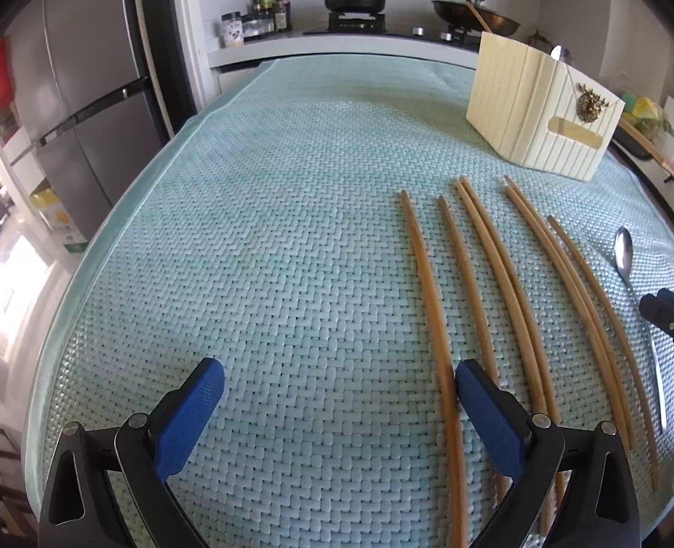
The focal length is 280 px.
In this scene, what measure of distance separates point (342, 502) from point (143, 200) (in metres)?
0.26

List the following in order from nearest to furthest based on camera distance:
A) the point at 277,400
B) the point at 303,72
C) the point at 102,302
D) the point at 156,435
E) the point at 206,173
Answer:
the point at 156,435, the point at 277,400, the point at 102,302, the point at 206,173, the point at 303,72

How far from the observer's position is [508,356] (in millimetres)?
115

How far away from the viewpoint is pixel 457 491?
7.7 centimetres

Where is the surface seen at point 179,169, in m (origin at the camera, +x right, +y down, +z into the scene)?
(-0.150, -0.101, 0.224)

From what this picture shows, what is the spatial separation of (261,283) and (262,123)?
0.22 m

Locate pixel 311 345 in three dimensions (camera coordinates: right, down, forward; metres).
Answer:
(-0.012, 0.032, 0.122)

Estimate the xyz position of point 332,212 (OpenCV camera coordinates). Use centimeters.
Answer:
(-0.3, -3.9, 17.6)

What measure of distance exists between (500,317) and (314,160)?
0.18 metres

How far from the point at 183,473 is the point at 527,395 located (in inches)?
6.37

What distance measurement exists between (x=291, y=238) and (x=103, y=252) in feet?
0.52

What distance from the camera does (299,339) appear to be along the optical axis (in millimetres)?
125

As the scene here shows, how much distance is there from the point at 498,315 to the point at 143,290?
0.20 m

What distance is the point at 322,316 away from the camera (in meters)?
0.13

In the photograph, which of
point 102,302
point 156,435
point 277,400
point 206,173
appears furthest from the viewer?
point 206,173

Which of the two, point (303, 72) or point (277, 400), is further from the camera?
point (303, 72)

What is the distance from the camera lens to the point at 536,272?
0.475 ft

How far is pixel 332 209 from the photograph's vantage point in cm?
17.8

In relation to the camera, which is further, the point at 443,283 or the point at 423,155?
the point at 423,155

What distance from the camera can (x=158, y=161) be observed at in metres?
0.24

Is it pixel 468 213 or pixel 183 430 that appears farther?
pixel 468 213

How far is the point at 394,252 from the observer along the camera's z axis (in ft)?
0.51

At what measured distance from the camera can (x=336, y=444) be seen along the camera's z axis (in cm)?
9.6
